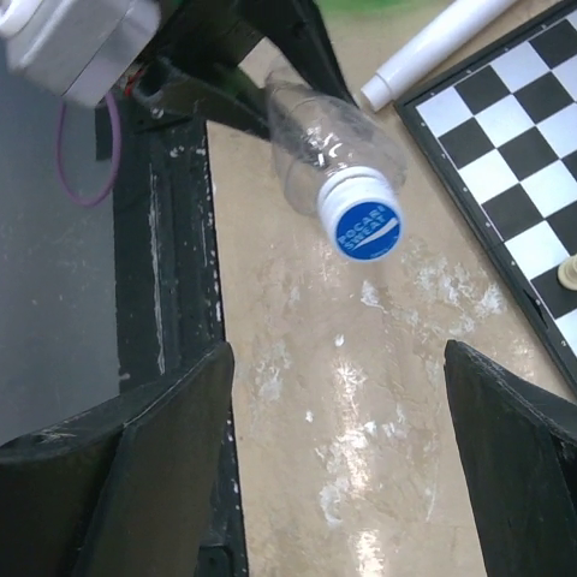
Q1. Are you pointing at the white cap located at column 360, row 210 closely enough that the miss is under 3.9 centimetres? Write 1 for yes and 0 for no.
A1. 1

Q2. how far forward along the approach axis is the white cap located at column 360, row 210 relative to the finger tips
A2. ~5 centimetres

